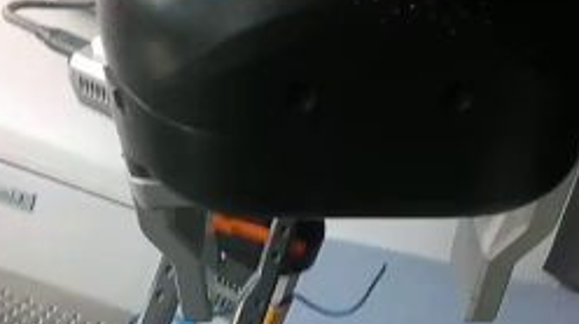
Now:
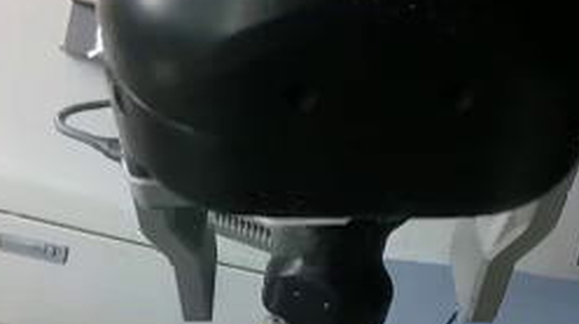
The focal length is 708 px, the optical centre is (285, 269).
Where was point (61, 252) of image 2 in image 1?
[29, 199]
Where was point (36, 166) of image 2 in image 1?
[13, 112]
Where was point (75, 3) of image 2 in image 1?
out of view
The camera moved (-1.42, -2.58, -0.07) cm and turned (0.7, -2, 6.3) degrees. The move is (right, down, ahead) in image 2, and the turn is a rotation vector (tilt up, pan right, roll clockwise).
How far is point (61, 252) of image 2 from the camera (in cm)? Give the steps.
Match in image 1: (29, 199)
Lens distortion: small
With the camera's turn undone = (29, 199) rotated by (-0.7, 2, -6.3) degrees = (51, 235)
Parallax in y = 235 - 252 = -17 px
Pixels from centre = 235 - 269 = -34 px
Depth = (focal length * move down - pixels from centre * move ahead) / parallax = (708 * (-2.58) - (-34) * (-0.07)) / (-17) = (-1826.64 - 2.38) / (-17) = -1829.02 / (-17) = 107.6 cm
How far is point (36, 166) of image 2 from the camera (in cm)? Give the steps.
Match in image 1: (13, 112)
Lens distortion: small
With the camera's turn undone = (13, 112) rotated by (-0.7, 2, -6.3) degrees = (27, 152)
Parallax in y = 152 - 166 = -14 px
Pixels from centre = 152 - 269 = -117 px
Depth = (focal length * move down - pixels from centre * move ahead) / parallax = (708 * (-2.58) - (-117) * (-0.07)) / (-14) = (-1826.64 - 8.19) / (-14) = -1834.83 / (-14) = 131.1 cm
